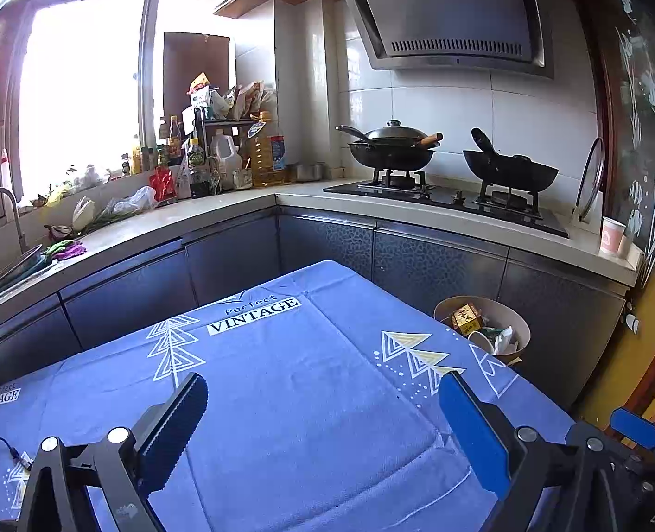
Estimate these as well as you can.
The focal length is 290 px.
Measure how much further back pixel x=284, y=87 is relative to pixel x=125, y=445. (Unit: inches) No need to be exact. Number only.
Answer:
43
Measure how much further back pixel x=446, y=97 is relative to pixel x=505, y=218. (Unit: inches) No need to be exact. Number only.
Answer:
13
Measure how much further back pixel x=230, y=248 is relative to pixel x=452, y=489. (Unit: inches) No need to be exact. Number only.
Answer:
26
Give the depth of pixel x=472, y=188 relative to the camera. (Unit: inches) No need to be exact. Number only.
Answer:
40
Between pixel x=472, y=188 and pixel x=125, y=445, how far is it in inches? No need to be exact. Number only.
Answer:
48
